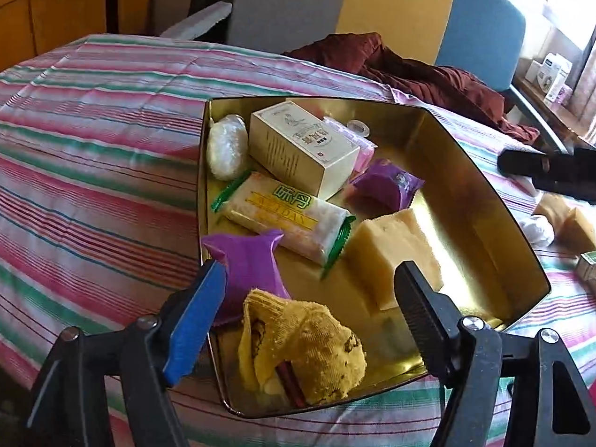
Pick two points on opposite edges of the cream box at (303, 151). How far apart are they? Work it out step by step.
Actual span ≈ 10.8 cm
Opposite edges: (250, 118), (347, 179)
Apparent span = sqrt((347 - 250)^2 + (179 - 118)^2) = 115 px
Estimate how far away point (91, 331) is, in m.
0.142
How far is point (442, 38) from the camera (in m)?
0.859
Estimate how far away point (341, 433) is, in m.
0.134
